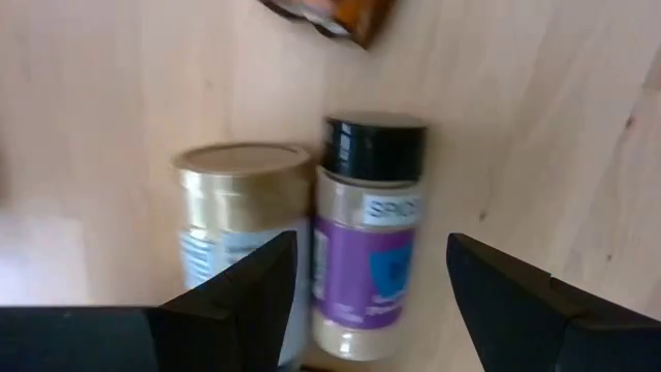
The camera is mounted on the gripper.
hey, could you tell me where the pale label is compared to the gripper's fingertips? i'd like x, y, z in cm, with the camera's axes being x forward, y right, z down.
(2.2, -4.6, -0.2)
